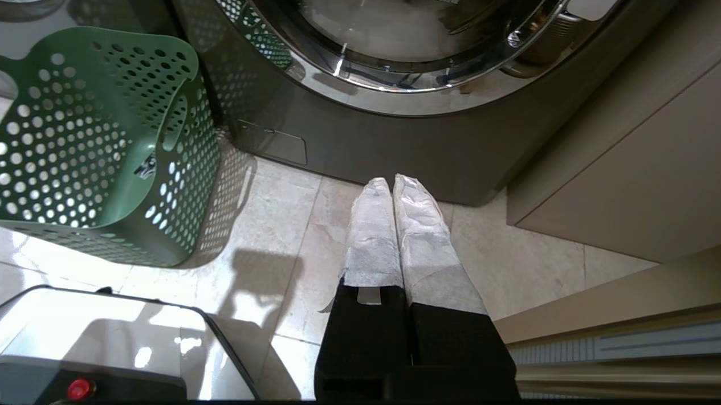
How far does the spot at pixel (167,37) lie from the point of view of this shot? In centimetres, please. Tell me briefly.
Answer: 63.5 centimeters, roughly.
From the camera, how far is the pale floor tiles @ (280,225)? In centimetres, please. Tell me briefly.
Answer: The camera is 82.5 centimeters from the pale floor tiles @ (280,225).
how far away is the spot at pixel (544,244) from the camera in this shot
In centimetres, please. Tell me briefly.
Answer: 86.0 centimeters, roughly.
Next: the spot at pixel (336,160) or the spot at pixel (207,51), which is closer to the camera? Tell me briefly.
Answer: The spot at pixel (207,51) is the nearer one.
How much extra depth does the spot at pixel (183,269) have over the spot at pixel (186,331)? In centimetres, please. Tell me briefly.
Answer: 21.8 centimeters.
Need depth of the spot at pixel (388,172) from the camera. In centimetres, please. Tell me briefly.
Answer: 79.6 centimeters.
